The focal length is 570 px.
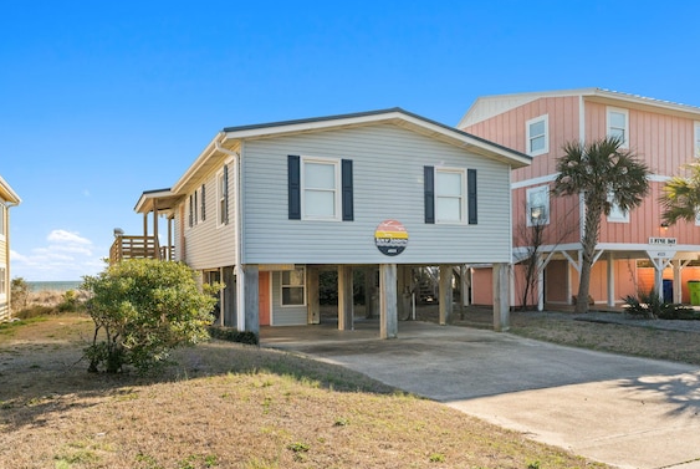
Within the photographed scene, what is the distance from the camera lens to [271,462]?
184 inches

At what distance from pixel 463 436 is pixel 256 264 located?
866 cm

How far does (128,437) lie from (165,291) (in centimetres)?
272

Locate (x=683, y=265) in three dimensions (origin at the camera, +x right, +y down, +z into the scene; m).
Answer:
(15.72, 1.47, 27.23)

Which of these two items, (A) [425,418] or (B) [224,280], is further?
(B) [224,280]

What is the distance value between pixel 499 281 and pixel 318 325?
6.43 m

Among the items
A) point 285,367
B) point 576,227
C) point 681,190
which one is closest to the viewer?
point 285,367

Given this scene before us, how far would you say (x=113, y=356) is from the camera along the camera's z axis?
26.9ft

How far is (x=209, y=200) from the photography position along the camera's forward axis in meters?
17.6

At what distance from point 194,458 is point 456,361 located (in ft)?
25.1

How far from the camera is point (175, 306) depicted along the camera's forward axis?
26.0 ft

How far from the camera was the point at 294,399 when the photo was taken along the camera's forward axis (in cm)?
680

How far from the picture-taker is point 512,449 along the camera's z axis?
5556 mm

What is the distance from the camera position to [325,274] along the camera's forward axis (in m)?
28.9

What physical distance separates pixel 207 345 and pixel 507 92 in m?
17.4

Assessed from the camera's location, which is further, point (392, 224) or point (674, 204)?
point (674, 204)

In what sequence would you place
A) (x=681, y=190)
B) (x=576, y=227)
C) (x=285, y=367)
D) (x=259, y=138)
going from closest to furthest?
(x=285, y=367)
(x=259, y=138)
(x=681, y=190)
(x=576, y=227)

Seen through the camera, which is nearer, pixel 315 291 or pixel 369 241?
pixel 369 241

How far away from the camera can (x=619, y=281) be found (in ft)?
90.2

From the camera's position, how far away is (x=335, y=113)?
14267mm

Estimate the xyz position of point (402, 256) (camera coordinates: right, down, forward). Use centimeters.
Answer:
(141, 61, 1542)

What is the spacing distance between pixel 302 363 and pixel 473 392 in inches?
118

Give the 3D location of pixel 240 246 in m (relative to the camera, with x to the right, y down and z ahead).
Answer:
(-2.61, 0.30, 13.53)
